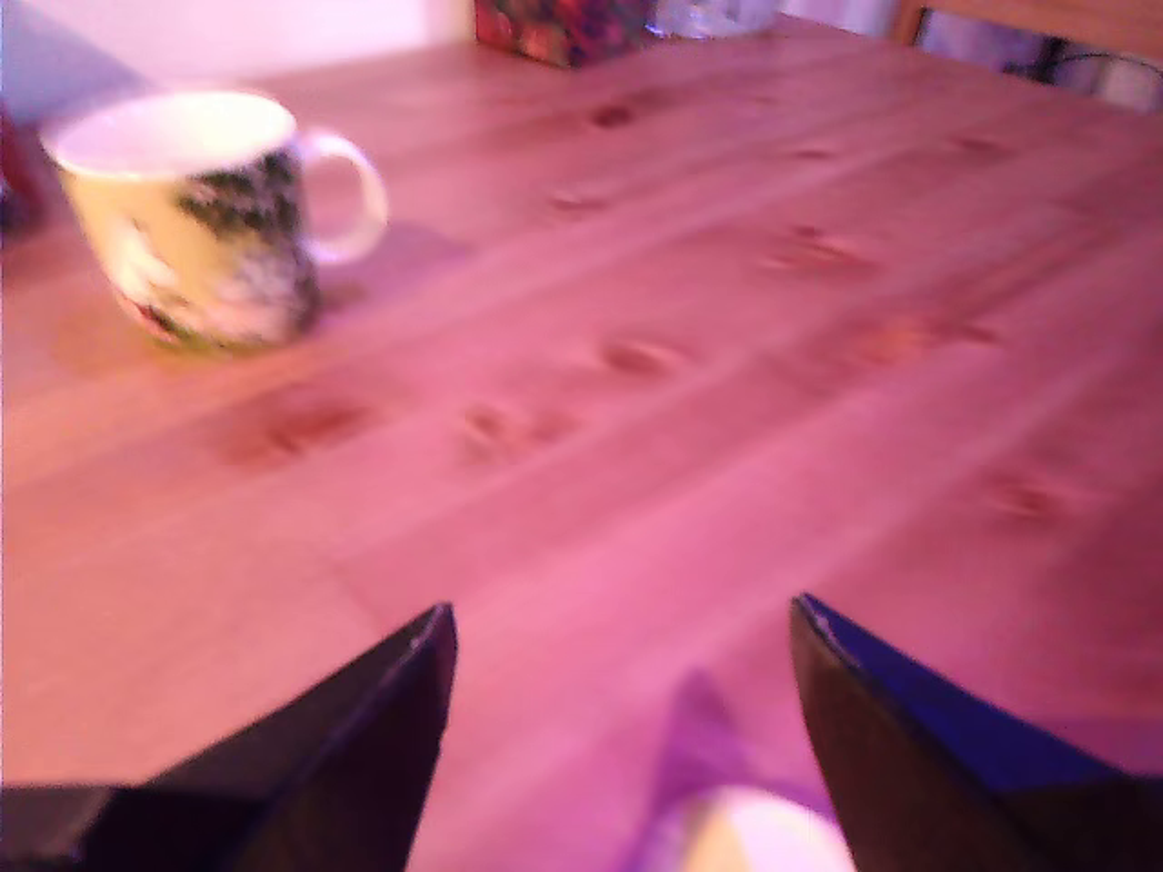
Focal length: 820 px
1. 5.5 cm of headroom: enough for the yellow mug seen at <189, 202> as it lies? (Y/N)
N
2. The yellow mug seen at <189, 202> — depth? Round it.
28 cm
